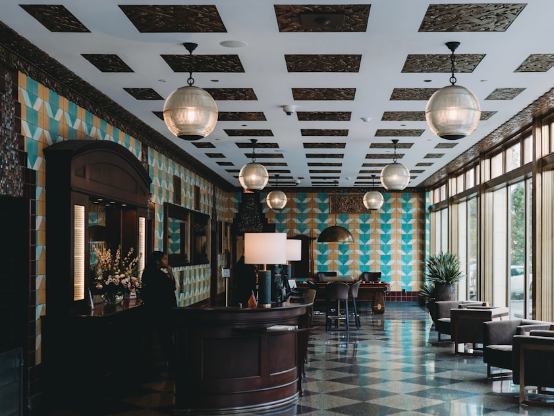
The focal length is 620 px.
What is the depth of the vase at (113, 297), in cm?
766.8
